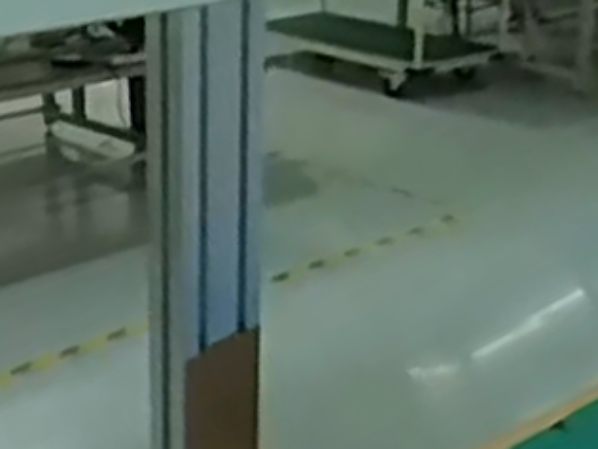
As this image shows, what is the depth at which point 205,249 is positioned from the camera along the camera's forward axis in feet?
3.258

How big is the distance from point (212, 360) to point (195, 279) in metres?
0.069

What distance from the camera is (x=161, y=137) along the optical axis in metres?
0.961

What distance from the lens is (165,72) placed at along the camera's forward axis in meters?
0.945

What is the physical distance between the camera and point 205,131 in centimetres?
96.4

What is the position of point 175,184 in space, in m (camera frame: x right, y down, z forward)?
(-0.091, -0.029, 0.968)

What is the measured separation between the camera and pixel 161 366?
40.36 inches

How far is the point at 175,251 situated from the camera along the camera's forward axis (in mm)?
986

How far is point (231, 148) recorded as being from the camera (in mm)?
980

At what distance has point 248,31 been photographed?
967 millimetres

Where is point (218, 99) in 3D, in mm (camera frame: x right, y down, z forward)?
(-59, -91, 962)

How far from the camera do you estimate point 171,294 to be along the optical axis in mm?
998

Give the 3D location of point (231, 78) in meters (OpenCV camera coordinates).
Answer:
(-0.049, -0.106, 0.962)
